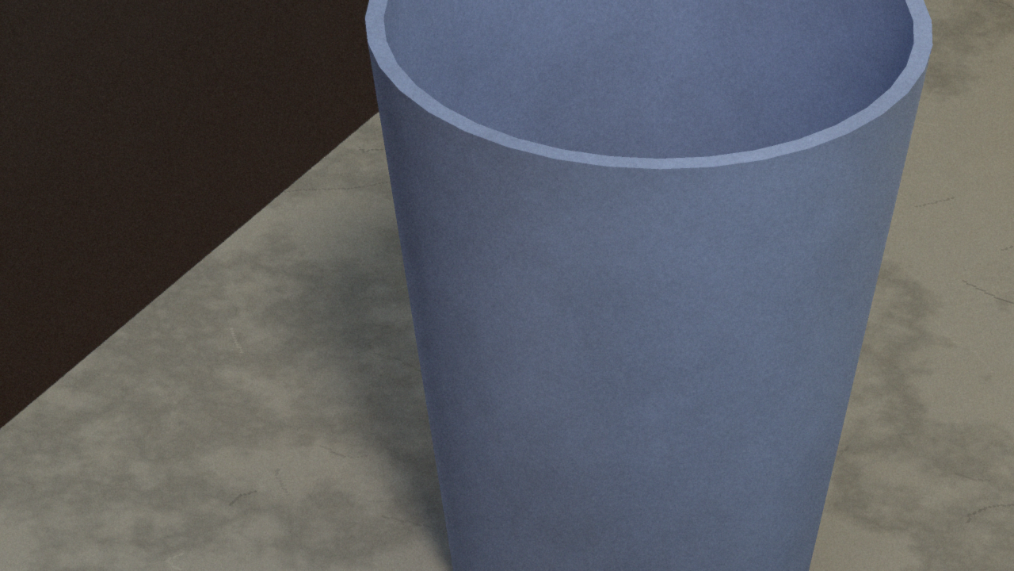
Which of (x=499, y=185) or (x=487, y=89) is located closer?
(x=499, y=185)

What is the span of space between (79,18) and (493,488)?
51.4 cm

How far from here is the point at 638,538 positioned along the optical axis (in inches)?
22.12

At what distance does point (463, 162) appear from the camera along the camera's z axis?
1.718 feet

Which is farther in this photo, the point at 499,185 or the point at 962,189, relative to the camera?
the point at 962,189

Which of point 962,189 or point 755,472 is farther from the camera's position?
point 962,189

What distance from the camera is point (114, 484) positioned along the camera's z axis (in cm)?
62.6

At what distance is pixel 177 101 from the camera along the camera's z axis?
111.7cm

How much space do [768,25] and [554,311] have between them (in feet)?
0.270

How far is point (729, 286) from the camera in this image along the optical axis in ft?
1.732

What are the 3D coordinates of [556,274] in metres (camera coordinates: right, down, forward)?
(0.008, -0.002, 0.527)

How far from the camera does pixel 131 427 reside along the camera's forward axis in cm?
64.1

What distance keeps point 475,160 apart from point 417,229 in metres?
0.029

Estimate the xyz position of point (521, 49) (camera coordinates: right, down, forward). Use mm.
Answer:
(3, -41, 591)

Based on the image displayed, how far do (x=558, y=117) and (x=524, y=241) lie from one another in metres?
0.077

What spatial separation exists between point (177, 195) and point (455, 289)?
600 millimetres

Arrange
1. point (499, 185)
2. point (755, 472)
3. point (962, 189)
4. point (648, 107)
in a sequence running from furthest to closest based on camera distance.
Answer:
point (962, 189) → point (648, 107) → point (755, 472) → point (499, 185)

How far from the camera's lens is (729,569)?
0.572 m

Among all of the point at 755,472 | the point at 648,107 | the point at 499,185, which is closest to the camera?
the point at 499,185

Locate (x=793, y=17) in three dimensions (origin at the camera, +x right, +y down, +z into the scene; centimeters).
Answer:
(4.9, -4.6, 58.3)

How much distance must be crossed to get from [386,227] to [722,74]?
12.4cm

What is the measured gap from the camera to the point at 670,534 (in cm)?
56.2

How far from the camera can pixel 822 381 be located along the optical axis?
556mm
